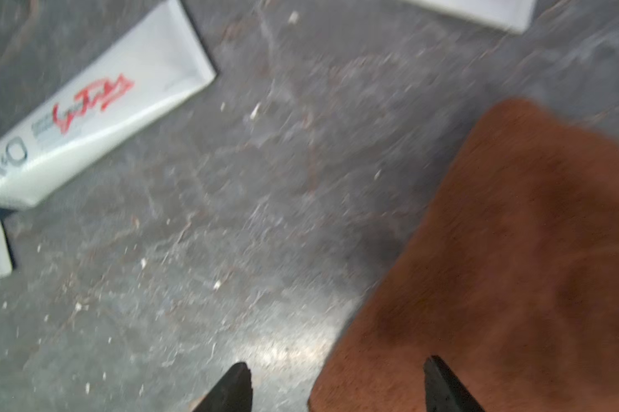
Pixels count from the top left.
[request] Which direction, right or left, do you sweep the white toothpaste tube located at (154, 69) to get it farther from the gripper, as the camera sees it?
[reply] left
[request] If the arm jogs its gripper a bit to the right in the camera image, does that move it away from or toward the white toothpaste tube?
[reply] away from
